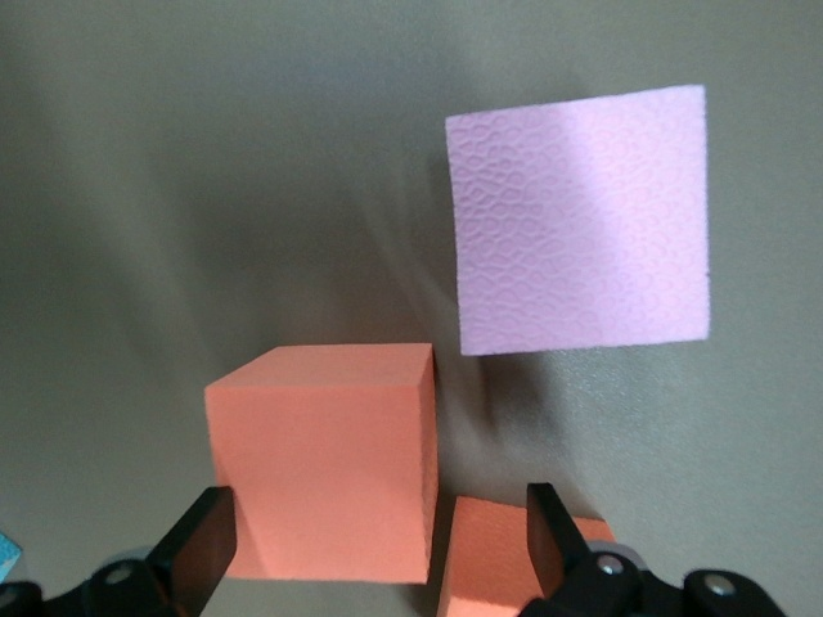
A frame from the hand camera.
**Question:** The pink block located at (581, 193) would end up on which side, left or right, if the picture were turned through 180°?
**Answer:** left

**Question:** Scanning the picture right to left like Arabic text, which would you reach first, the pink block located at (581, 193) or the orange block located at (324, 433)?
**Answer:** the pink block

